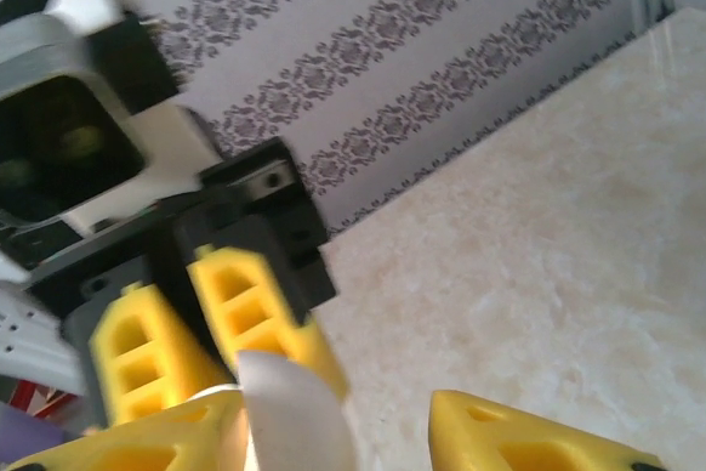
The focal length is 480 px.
Input: If the end effector wanted to touch the lid at pixel (294, 435), how should it shift along each of its own axes, in centimeters? Answer in JSON. Use signs: + is right and up and forward.
Output: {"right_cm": -0.9, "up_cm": -0.3, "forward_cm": -0.3}
